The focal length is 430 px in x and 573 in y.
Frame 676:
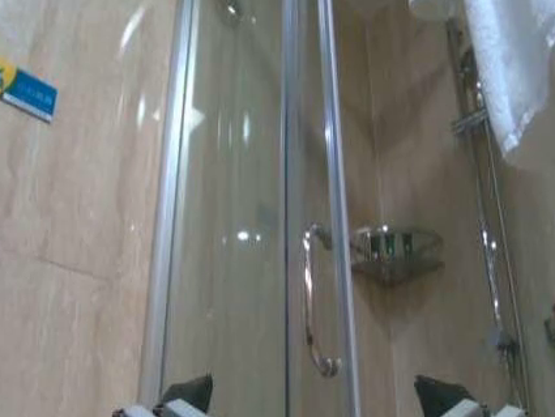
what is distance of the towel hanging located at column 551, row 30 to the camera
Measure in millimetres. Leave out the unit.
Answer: 380
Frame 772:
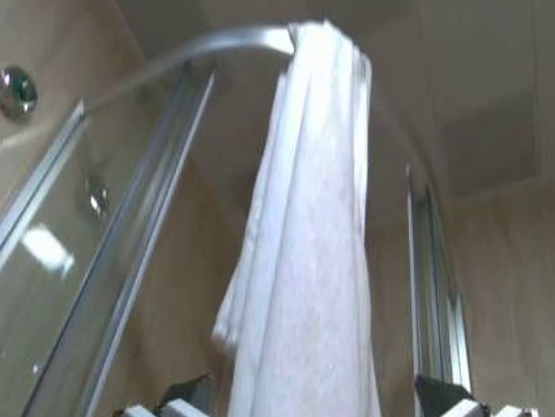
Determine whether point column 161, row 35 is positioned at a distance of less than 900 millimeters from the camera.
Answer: no
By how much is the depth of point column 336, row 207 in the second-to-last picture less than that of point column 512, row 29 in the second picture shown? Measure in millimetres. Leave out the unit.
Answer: 640
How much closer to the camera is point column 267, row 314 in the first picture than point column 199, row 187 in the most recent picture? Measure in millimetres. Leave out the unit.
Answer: 1061
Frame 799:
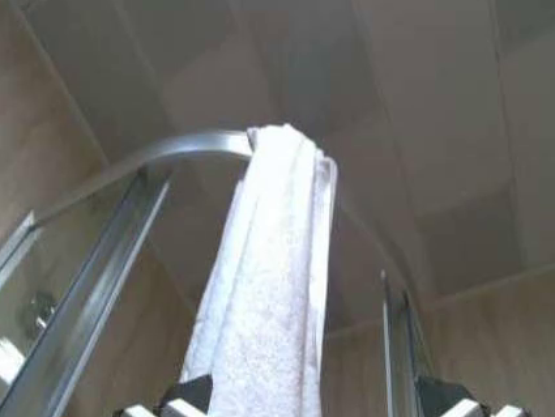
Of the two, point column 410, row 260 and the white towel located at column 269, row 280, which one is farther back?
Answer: point column 410, row 260
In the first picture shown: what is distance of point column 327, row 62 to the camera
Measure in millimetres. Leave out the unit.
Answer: 687
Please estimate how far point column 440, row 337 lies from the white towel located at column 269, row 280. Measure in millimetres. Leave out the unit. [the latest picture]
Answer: 1041
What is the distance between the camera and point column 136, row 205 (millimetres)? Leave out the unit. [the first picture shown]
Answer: 905
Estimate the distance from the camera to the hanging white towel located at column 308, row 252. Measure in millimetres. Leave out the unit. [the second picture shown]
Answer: 493
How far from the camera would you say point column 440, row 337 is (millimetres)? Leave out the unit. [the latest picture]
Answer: 1363
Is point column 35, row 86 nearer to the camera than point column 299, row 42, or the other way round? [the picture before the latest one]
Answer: point column 299, row 42
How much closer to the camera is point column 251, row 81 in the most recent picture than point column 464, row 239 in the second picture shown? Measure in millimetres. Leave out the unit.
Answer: 228
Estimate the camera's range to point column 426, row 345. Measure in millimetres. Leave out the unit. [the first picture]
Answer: 1278
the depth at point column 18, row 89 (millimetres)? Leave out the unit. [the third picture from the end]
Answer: 815
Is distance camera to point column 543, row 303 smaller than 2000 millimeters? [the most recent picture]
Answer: yes
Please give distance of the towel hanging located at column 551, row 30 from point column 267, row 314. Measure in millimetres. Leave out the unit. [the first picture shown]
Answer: 412
